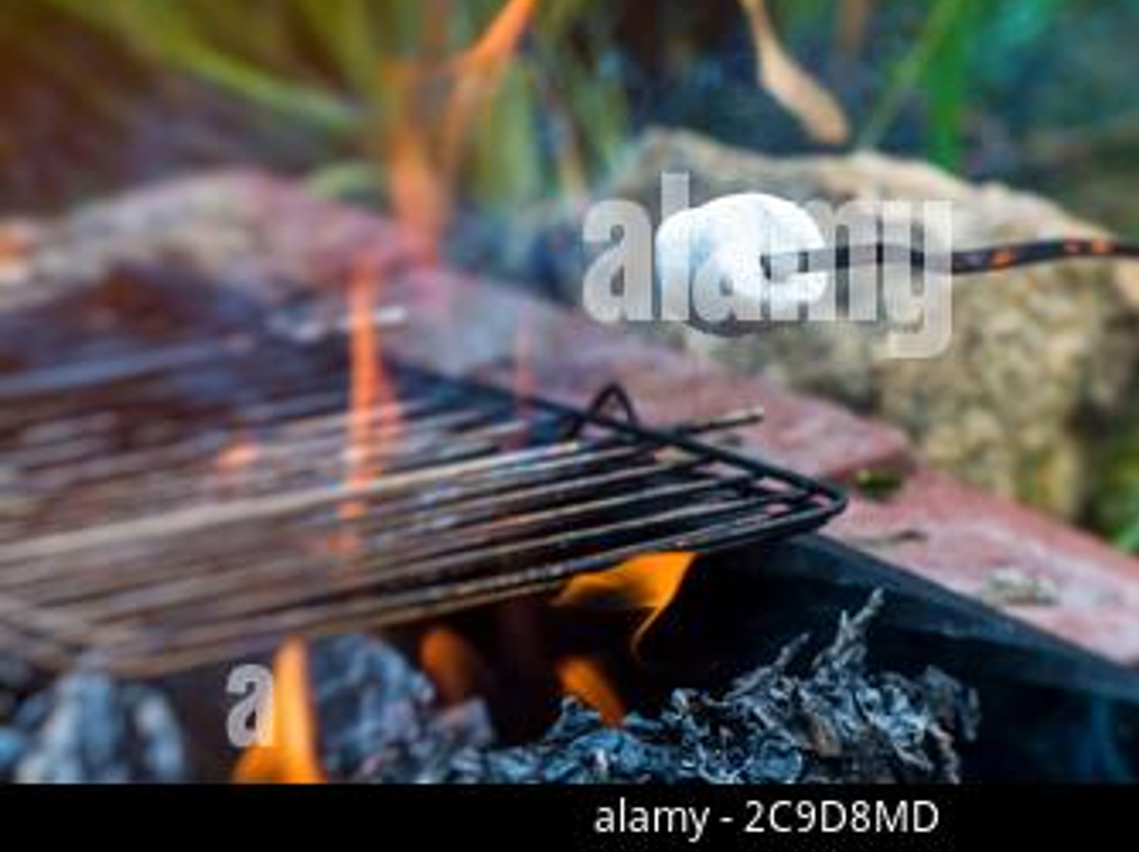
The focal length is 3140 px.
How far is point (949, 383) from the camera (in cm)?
68.0
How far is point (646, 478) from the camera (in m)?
0.608
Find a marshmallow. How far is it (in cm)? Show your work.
Position in the image: (734, 264)
Edges: (659, 277), (823, 247)
Size in the image = sqrt((823 - 659)**2 + (277 - 247)**2) = 167 px
Actual size ~ 3.1 cm
Distance = focal length * actual size / size in the image = 3140 * 3.1 / 167 = 58.3 cm
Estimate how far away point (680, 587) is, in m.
0.574
